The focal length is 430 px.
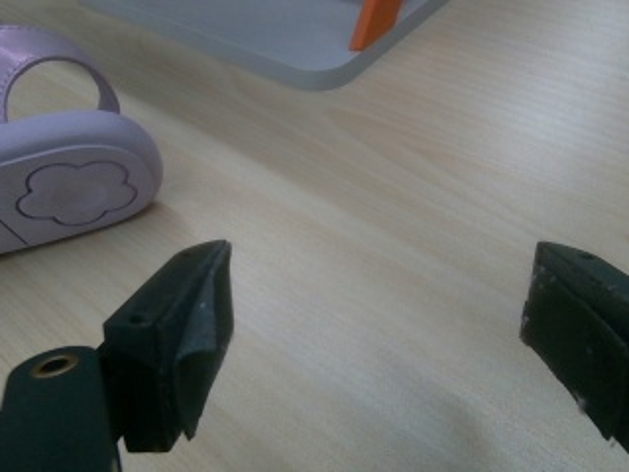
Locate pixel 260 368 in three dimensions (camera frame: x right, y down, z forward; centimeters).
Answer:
(-1.7, 4.3, 13.9)

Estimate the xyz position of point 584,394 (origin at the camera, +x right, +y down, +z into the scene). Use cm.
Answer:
(4.9, 2.9, 7.4)

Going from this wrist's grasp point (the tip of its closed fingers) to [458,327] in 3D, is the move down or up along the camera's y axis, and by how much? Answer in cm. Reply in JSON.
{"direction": "down", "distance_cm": 2.5}

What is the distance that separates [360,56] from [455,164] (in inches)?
3.45

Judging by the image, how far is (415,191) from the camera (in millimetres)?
183

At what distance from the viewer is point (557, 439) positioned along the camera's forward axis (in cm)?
12.0

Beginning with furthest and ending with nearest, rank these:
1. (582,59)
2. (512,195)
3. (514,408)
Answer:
1. (582,59)
2. (512,195)
3. (514,408)

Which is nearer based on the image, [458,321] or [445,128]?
[458,321]

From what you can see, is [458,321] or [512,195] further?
[512,195]

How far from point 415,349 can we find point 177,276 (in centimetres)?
8.9

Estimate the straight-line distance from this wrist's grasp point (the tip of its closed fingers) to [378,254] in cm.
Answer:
5.3

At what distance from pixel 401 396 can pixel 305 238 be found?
70mm

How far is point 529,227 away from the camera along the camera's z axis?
0.168m

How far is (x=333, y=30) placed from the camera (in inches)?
10.01

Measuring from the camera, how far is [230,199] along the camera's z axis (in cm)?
18.6

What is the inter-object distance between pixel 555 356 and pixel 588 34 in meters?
0.261

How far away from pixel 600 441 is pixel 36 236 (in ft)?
0.656

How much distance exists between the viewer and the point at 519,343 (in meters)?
0.139

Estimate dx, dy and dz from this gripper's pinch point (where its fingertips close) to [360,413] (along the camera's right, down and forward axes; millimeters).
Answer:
(-1, 47, 17)

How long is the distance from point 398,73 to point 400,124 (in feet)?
0.150

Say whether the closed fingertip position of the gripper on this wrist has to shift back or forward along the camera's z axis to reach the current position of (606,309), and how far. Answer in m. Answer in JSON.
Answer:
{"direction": "back", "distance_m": 0.043}

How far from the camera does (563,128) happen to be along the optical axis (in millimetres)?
204

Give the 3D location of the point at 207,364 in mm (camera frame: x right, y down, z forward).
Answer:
(-20, 25, 83)

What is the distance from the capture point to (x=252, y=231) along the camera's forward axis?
175mm

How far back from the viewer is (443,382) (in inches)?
5.22

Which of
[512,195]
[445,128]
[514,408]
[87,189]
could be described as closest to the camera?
[514,408]
